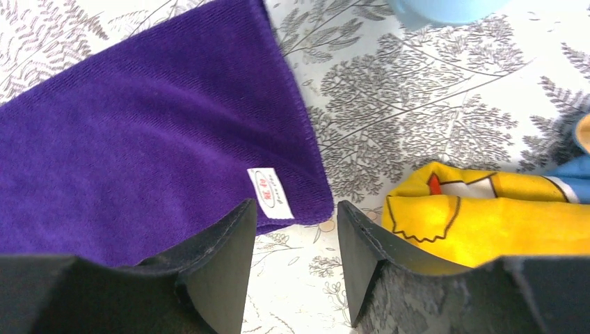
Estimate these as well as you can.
Distance, please: fingertips to the purple towel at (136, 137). Use millimetres.
=> 123 mm.
What advance is still needed to bring the fingertips level with the white tag (millimetres)?
=> 24 mm.
How far to the side of the end effector does the white tag lie (millimetres)?
=> 14 mm left.
